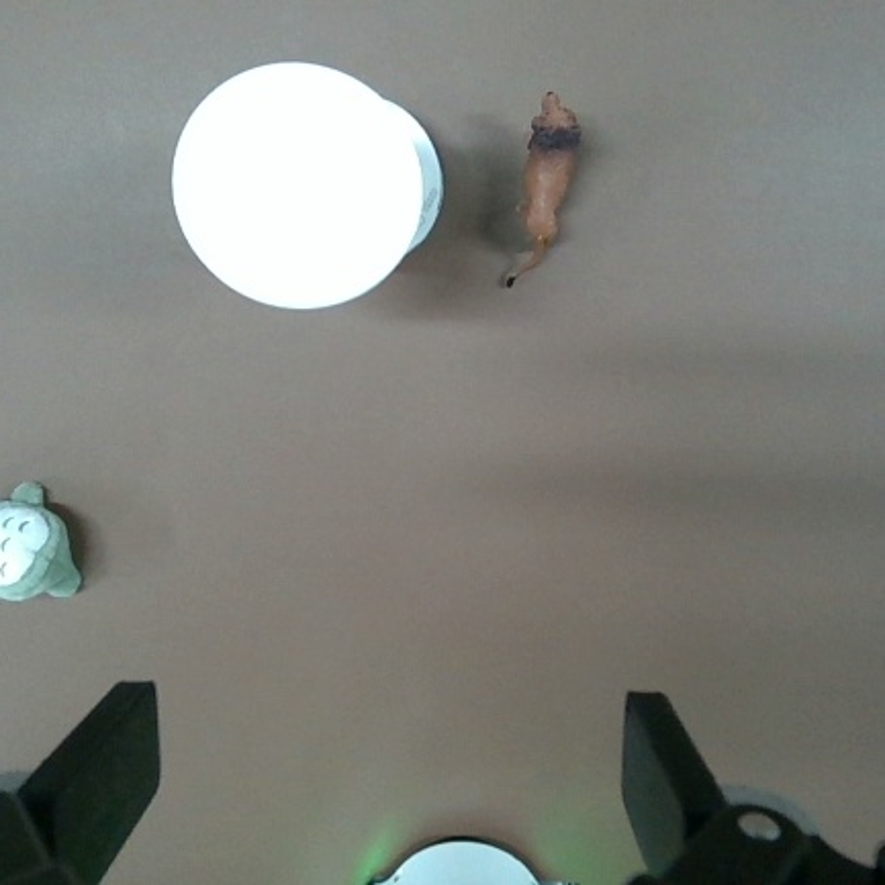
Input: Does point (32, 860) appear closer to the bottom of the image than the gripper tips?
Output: yes
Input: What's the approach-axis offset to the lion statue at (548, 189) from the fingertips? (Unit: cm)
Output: 38.3
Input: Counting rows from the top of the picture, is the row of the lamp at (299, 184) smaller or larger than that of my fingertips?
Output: smaller
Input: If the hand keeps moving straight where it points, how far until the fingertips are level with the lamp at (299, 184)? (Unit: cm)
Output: 21.7
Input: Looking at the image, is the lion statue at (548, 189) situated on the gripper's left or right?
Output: right
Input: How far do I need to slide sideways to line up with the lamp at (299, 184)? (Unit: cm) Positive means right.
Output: -5.6
